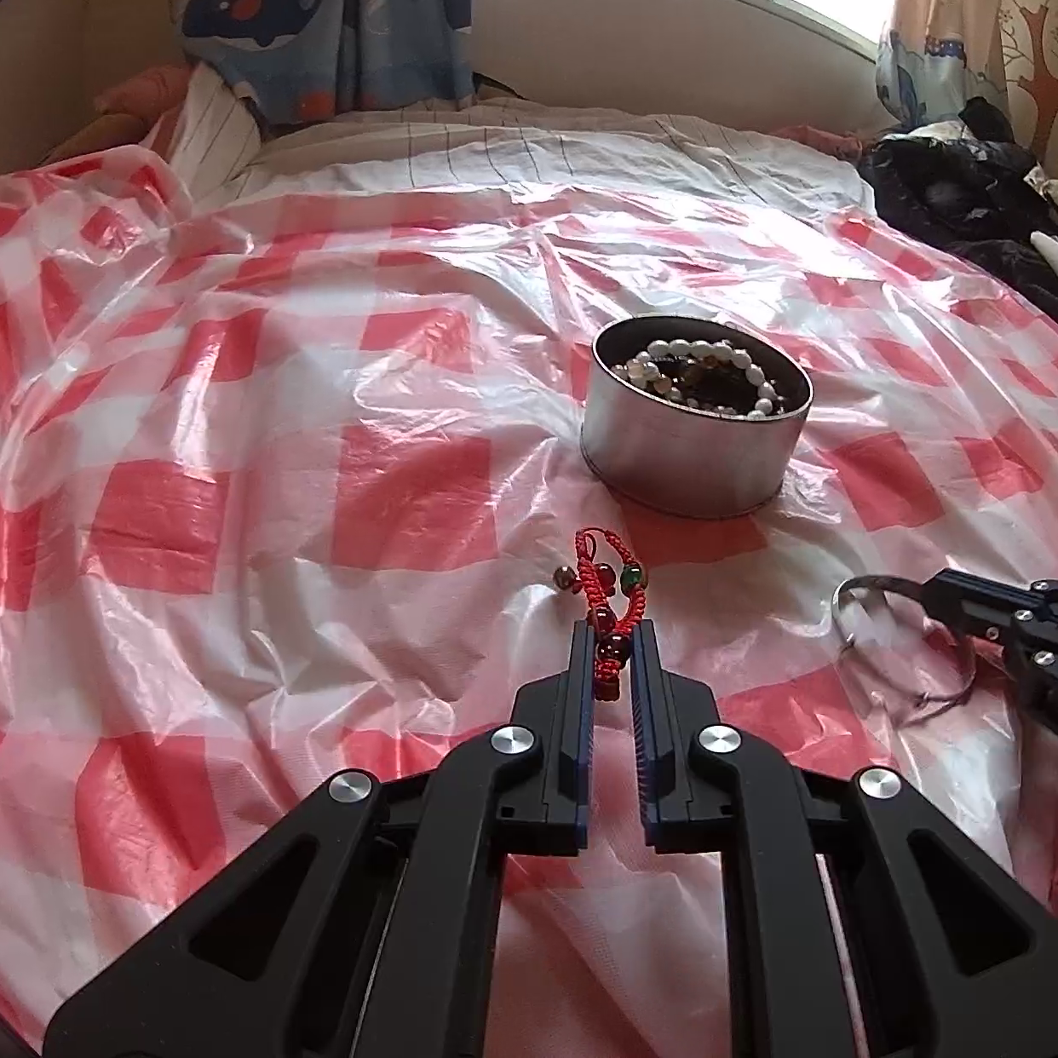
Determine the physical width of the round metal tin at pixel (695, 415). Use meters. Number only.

0.088

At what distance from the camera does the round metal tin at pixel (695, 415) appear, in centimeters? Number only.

18.4

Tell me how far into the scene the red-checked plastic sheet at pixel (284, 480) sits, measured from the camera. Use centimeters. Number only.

15.9

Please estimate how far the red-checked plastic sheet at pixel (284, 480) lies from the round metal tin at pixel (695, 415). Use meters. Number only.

0.148

